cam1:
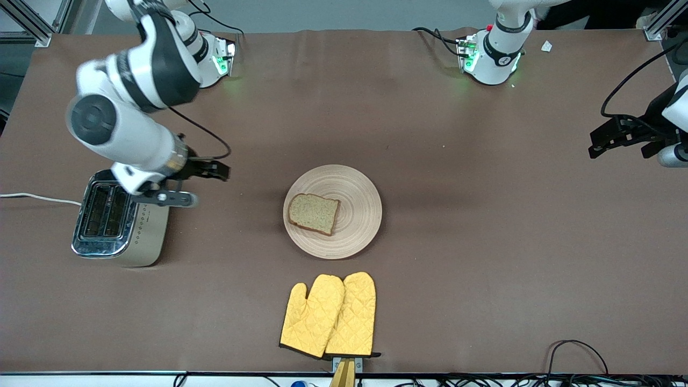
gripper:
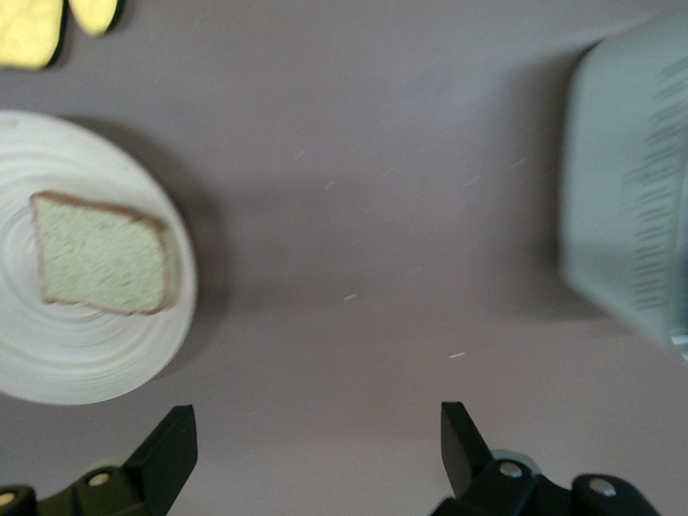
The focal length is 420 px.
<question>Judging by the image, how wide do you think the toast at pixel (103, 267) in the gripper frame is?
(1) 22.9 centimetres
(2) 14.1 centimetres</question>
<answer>(2)</answer>
